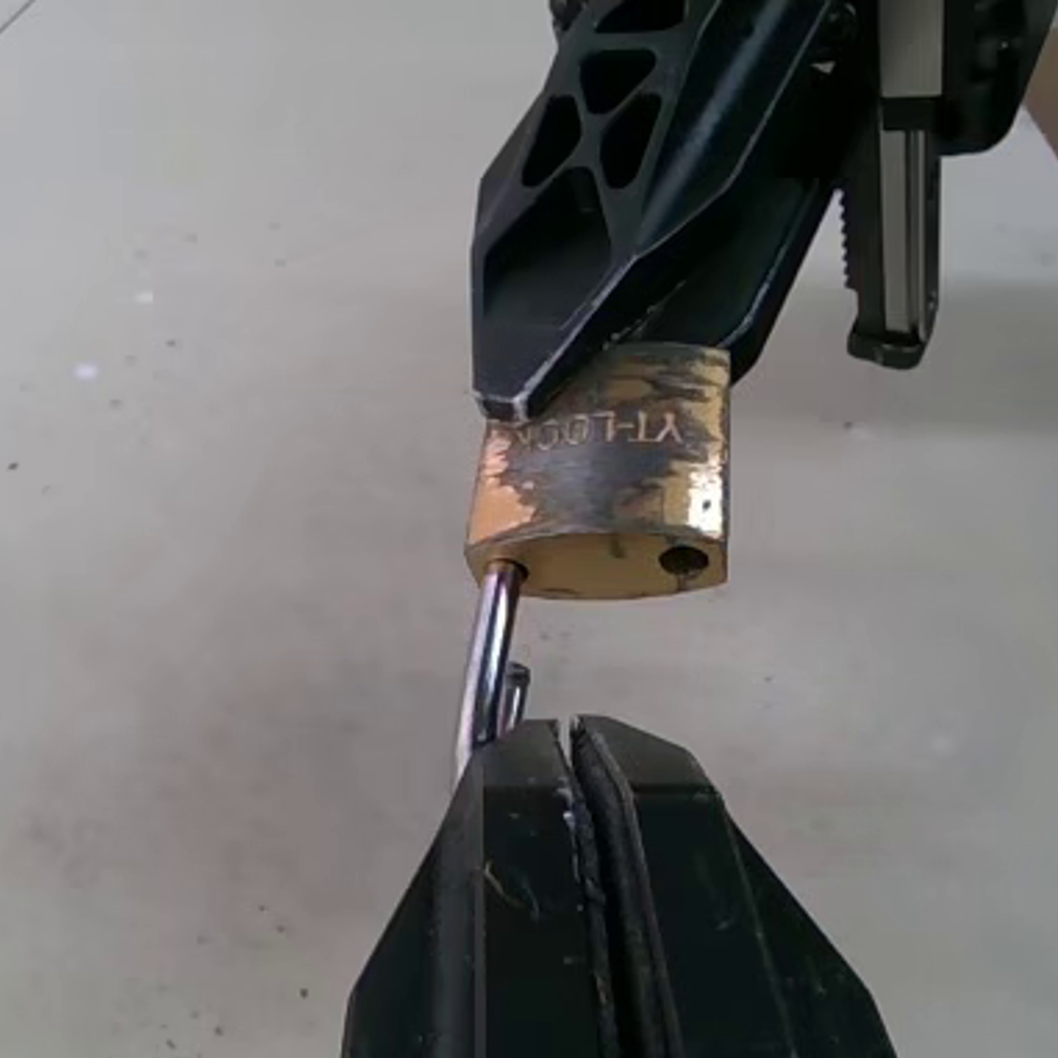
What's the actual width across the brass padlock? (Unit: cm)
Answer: 2.4 centimetres
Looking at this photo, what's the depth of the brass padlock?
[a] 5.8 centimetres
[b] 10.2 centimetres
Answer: [b]
